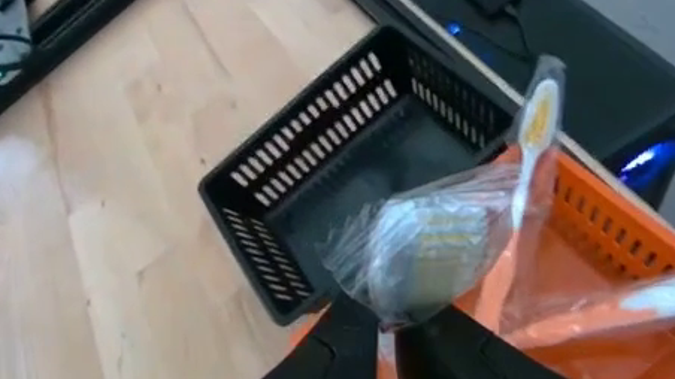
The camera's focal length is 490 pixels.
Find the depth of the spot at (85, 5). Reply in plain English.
The spot at (85, 5) is at a depth of 52.7 cm.

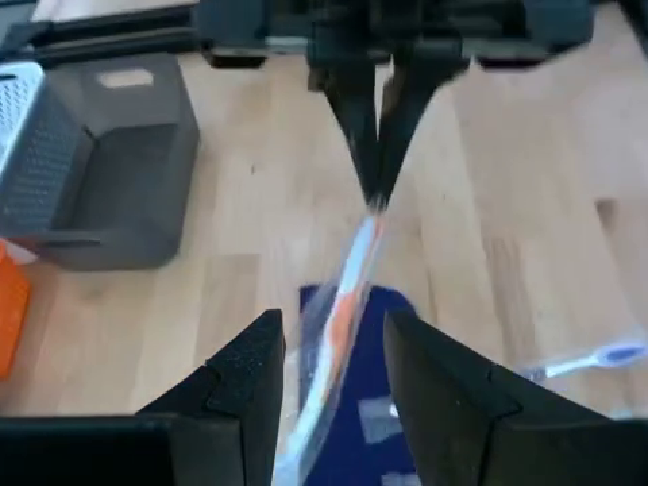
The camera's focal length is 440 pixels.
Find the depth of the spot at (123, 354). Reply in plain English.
The spot at (123, 354) is at a depth of 34.4 cm.

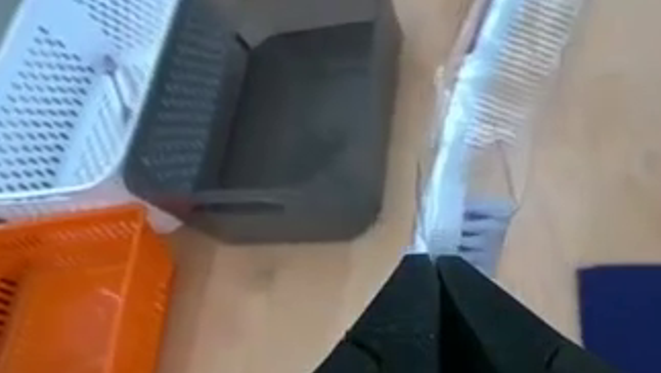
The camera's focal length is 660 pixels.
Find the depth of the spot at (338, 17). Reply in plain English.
The spot at (338, 17) is at a depth of 48.0 cm.

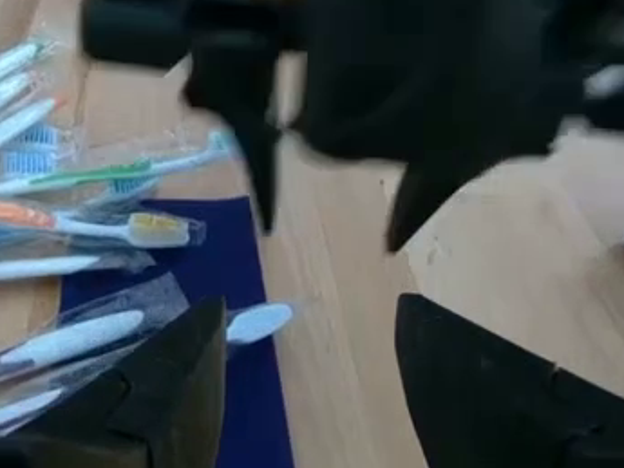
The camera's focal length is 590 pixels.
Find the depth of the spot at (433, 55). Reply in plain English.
The spot at (433, 55) is at a depth of 12.7 cm.

